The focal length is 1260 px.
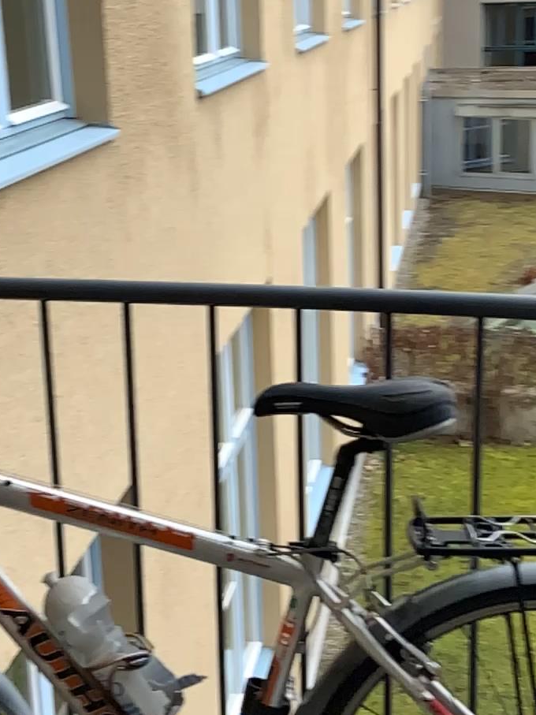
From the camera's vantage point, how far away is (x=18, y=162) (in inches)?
142

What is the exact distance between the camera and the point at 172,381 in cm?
184

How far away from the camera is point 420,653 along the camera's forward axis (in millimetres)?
1842

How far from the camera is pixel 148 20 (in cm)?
481

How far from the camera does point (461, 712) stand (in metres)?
1.78

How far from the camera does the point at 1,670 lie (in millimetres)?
1749

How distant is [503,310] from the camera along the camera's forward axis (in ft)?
5.54

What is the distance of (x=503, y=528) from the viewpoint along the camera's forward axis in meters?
1.77

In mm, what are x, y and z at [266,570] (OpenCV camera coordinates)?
(-1, 278, 1657)

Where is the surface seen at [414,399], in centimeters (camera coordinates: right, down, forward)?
(19, 5, 162)

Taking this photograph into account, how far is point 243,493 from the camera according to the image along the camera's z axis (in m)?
1.83

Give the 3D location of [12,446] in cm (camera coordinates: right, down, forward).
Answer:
(-73, 25, 361)
